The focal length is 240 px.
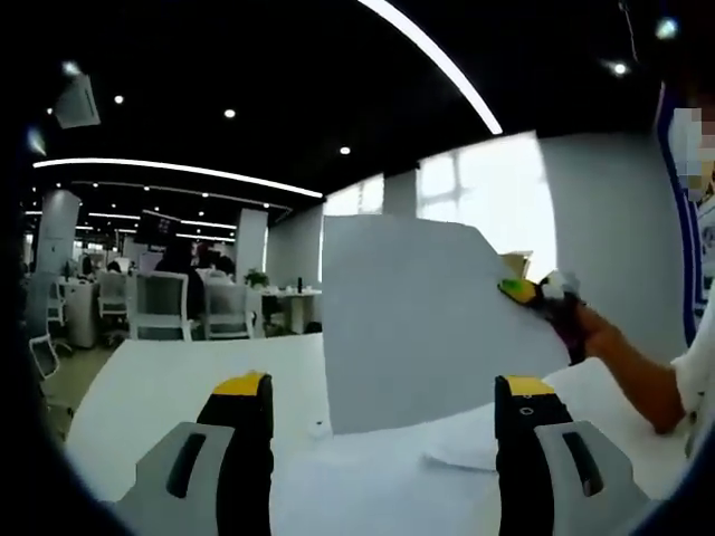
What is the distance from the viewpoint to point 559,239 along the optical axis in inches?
73.07

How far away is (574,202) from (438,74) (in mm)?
1961

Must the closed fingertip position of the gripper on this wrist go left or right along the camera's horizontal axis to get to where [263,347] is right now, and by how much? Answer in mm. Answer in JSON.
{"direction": "left", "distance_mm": 388}

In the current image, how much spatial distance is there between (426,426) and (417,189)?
3148mm

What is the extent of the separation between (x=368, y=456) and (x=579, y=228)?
2.56 metres

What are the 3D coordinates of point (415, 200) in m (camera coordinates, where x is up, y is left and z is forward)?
(0.942, -0.499, 3.138)

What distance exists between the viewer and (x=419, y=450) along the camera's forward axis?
0.26 metres

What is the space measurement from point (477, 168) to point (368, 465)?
9.883ft

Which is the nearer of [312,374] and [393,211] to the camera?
[312,374]

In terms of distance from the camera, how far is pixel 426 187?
305.3 centimetres

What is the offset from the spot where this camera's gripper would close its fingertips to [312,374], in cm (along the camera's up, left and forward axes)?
(-21.7, 16.6, 41.0)

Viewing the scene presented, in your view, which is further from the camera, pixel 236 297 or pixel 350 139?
pixel 350 139

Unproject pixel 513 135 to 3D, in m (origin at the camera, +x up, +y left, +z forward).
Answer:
(1.619, -1.637, 2.185)

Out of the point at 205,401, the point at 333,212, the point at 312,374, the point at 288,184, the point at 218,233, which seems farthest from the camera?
the point at 218,233

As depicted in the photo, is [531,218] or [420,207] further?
[420,207]

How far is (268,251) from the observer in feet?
22.31

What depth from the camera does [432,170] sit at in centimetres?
298.8

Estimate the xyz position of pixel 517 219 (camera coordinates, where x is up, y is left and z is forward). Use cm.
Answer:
(53.0, -149.8, 218.5)

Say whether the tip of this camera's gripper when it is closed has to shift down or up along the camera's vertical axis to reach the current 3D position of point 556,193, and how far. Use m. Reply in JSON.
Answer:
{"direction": "up", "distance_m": 0.837}

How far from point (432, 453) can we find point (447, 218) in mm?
2812

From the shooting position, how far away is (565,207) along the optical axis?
5.885ft

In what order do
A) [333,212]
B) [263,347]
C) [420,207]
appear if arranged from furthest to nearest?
[333,212] → [420,207] → [263,347]

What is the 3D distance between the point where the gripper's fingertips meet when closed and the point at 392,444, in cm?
26.0

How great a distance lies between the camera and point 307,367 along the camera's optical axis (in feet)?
1.89

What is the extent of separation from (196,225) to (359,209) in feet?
15.79

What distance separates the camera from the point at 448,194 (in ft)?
9.19

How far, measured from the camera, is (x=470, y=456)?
231mm
